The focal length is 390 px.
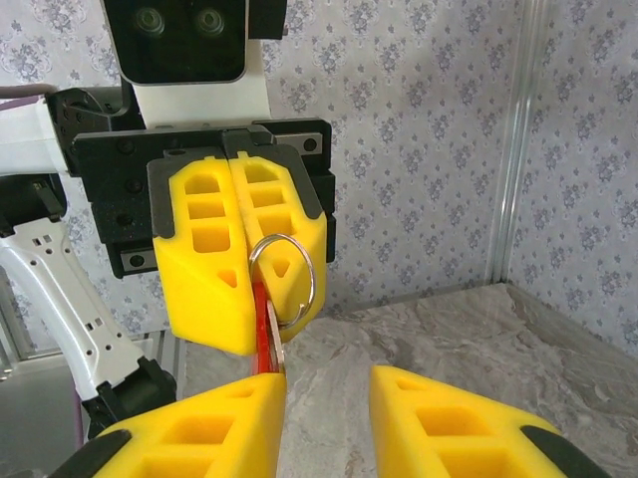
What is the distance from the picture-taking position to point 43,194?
1.322 ft

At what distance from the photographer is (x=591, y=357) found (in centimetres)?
65.2

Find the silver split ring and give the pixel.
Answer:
(282, 279)

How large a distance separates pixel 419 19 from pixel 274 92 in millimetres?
298

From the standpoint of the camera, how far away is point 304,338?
2.392ft

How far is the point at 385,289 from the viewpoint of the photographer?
0.890 metres

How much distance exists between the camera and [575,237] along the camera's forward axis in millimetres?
745

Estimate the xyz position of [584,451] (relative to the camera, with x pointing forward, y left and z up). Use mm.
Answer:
(488, -334, -269)

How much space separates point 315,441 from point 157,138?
48.5 cm

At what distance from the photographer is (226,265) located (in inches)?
4.07

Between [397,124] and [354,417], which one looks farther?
[397,124]

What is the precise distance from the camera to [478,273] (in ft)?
3.132

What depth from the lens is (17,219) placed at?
0.393m

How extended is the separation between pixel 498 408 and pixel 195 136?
0.131m

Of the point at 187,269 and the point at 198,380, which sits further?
the point at 198,380

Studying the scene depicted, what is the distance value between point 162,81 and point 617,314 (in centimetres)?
81.9

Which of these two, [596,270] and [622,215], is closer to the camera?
[622,215]

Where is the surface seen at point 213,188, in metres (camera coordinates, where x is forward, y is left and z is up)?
(0.129, 0.035, 0.017)
